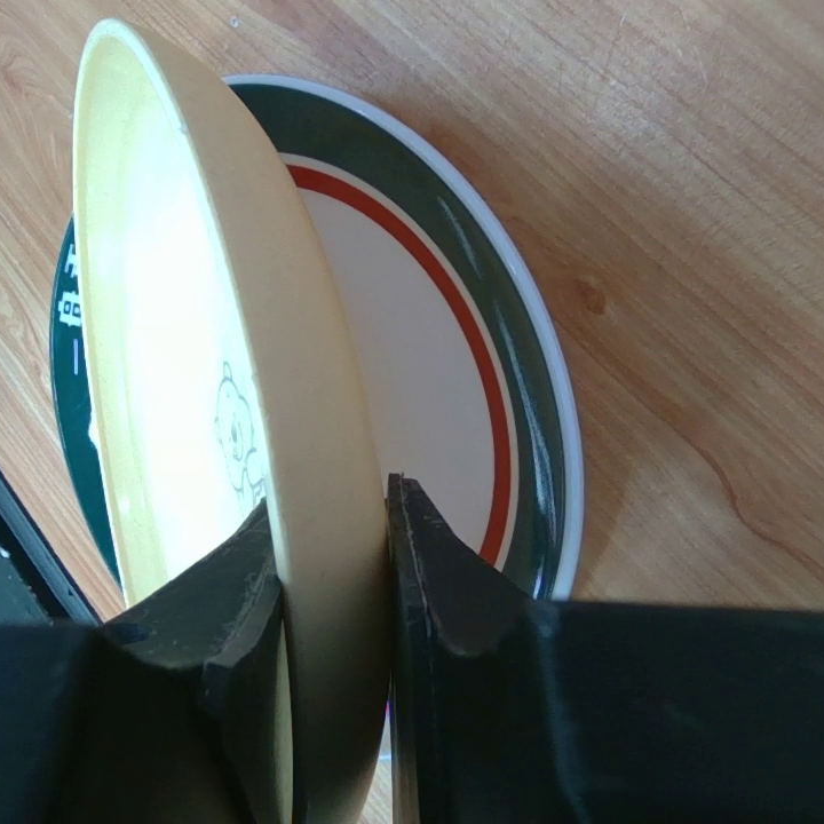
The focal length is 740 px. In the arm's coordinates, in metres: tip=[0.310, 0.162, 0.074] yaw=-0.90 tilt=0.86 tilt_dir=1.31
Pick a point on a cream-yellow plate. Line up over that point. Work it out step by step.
Cream-yellow plate: pixel (189, 345)
Going straight down, the gripper lands at: (446, 444)
Gap right in the picture ≈ -0.092 m
Gap up in the picture ≈ 0.018 m
Picture right, in the arm's axes = (cos(yaw), sin(yaw)) = (cos(-0.90), sin(-0.90)) = (0.622, -0.783)
Picture up, in the arm's axes = (-sin(yaw), cos(yaw)) = (0.783, 0.622)
Move = gap right · picture right + gap up · picture up = -0.092 · (0.622, -0.783) + 0.018 · (0.783, 0.622) = (-0.043, 0.083) m
Goal = tip + move = (0.310, 0.162) + (-0.043, 0.083) = (0.267, 0.245) m
Length of the move = √((-0.043)² + 0.083²) = 0.093 m
Lined up to begin with (within 0.02 m)? 0.093 ≥ 0.02, so no
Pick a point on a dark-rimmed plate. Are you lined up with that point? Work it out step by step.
Dark-rimmed plate: pixel (446, 362)
Going straight down, the gripper lands at: (446, 444)
Gap right in the picture ≈ 0.000 m
Gap up in the picture ≈ 0.021 m
Picture right, in the arm's axes = (cos(yaw), sin(yaw)) = (cos(-0.90), sin(-0.90)) = (0.622, -0.783)
Picture up, in the arm's axes = (-sin(yaw), cos(yaw)) = (0.783, 0.622)
Move = gap right · picture right + gap up · picture up = 0.000 · (0.622, -0.783) + 0.021 · (0.783, 0.622) = (0.016, 0.013) m
Goal = tip + move = (0.310, 0.162) + (0.016, 0.013) = (0.326, 0.175) m
Length of the move = √(0.016² + 0.013²) = 0.021 m
Lined up (within 0.02 m)? 0.021 ≥ 0.02, so no
